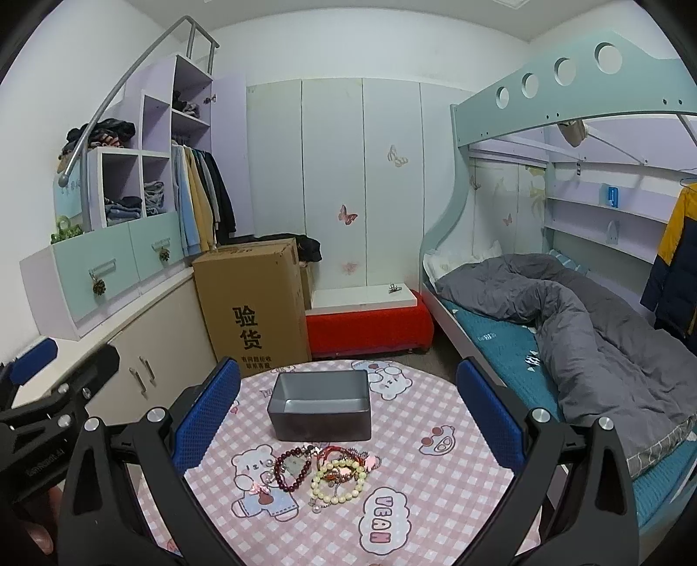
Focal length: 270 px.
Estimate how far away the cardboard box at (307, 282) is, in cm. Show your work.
True size ≈ 27.1 cm
Endpoints: (306, 262), (309, 309)
Size in pixels = sqrt((309 - 306)^2 + (309 - 262)^2) = 47 px
Depth = focal length * true size / size in pixels = 270 * 27.1 / 47 = 155.7 cm
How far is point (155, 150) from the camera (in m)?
0.947
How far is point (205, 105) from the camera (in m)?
1.298
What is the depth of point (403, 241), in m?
1.785
